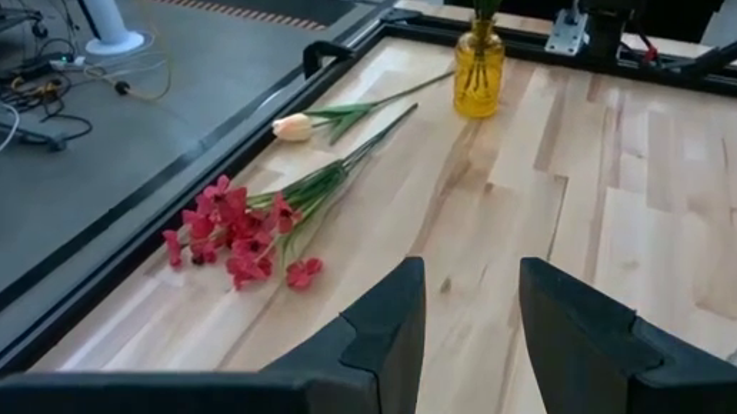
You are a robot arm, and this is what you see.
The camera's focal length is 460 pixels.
do i go right to grab the black frame rail located at 14,350? Nope
Which direction along the image's vertical axis must the gripper shift to point at the black frame rail located at 14,350? Reply in plain English. To face the black frame rail located at 14,350 head-on, the arm should shift in its camera frame down.
How far forward until the jaws are level with the black frame rail located at 14,350? Reply in plain English. Measured along the approach axis, the fingertips are short of the black frame rail located at 14,350 by 18.8 centimeters.
